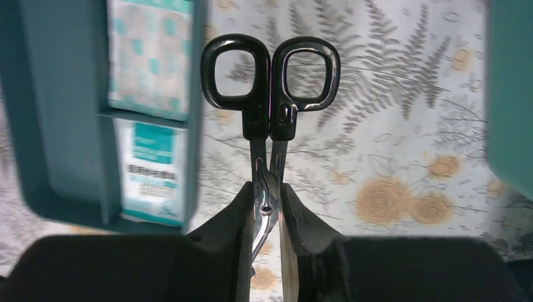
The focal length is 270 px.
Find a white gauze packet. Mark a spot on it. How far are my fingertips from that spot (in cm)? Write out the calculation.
Where the fingertips would meet: at (267, 187), depth ≈ 14.9 cm
White gauze packet: at (152, 145), depth ≈ 22.7 cm
Ahead = object depth − fingertip depth = 22.7 − 14.9 = 7.8 cm
Right of the fingertips ≈ -9.7 cm
Down from the fingertips ≈ -2.6 cm
Straight-line distance = √(ahead² + right² + down²) = √(7.8² + (-9.7)² + (-2.6)²) = 12.7 cm
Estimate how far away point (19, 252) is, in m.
0.302
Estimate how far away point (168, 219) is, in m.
0.249
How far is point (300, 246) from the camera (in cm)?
6.3
